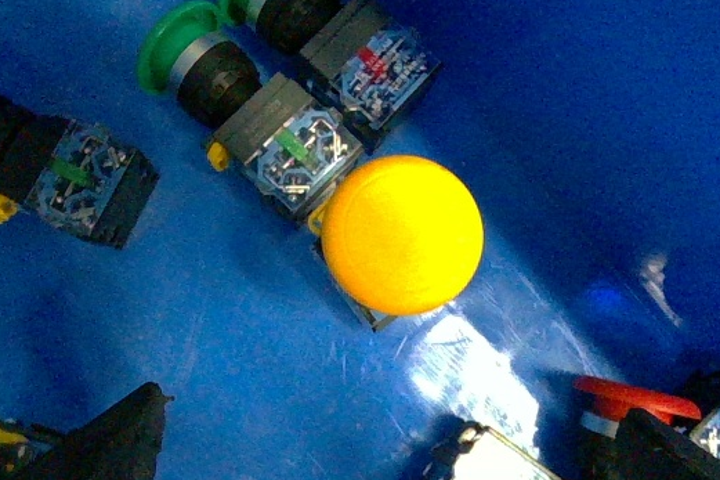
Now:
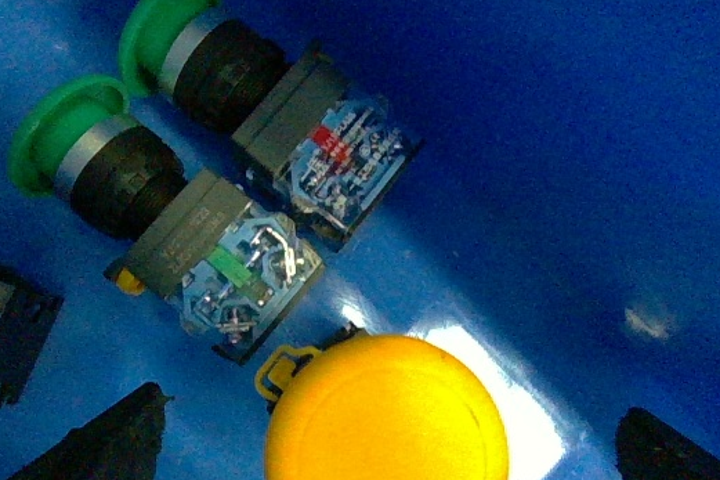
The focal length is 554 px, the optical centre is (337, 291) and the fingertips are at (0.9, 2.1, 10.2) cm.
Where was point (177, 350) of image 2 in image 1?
[245, 217]
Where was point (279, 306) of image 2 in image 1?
[327, 176]
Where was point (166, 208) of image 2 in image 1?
[249, 99]
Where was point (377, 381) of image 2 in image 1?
[397, 177]
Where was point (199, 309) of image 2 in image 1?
[268, 174]
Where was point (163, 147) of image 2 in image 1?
[247, 59]
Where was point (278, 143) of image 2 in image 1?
[333, 58]
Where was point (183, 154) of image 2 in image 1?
[259, 68]
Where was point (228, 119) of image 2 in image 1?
[297, 41]
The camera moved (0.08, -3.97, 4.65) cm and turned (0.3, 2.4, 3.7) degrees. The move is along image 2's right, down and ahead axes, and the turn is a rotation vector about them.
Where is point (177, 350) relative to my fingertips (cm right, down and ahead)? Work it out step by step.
In image 1: (245, 217)
Lens distortion: small
With the camera's turn undone = (245, 217) rotated by (-0.3, -2.4, -3.7) degrees = (217, 226)
Parallax in y = 226 - 350 = -124 px
Pixels from centre = 226 - 291 = -65 px
Depth = (focal length × move down - pixels from centre × move ahead) / parallax = (554 × (-3.97) - (-65) × 4.65) / (-124) = (-2199.38 - (-302.25)) / (-124) = -1897.13 / (-124) = 15.3 cm
Right of the camera = (x - centre x) × depth / focal length = (177 - 337) × 15.3 / 554 = -4.4 cm
Down from the camera = (y - centre y) × depth / focal length = (350 - 291) × 15.3 / 554 = 1.6 cm
From the fingertips = (right, down, depth) - fingertips = (-4.4, 1.6, 15.3) - (0.9, 2.1, 10.2) = (-5.3, -0.5, 5.1) cm
Between the fingers? no
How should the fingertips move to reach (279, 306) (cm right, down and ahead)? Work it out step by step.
In image 1: (327, 176)
Lens distortion: small
With the camera's turn undone = (327, 176) rotated by (-0.3, -2.4, -3.7) degrees = (296, 180)
Parallax in y = 180 - 306 = -126 px
Pixels from centre = 180 - 291 = -111 px
Depth = (focal length × move down - pixels from centre × move ahead) / parallax = (554 × (-3.97) - (-111) × 4.65) / (-126) = (-2199.38 - (-516.15)) / (-126) = -1683.23 / (-126) = 13.4 cm
Right of the camera = (x - centre x) × depth / focal length = (279 - 337) × 13.4 / 554 = -1.4 cm
Down from the camera = (y - centre y) × depth / focal length = (306 - 291) × 13.4 / 554 = 0.4 cm
From the fingertips = (right, down, depth) - fingertips = (-1.4, 0.4, 13.4) - (0.9, 2.1, 10.2) = (-2.3, -1.7, 3.2) cm
Between the fingers? no
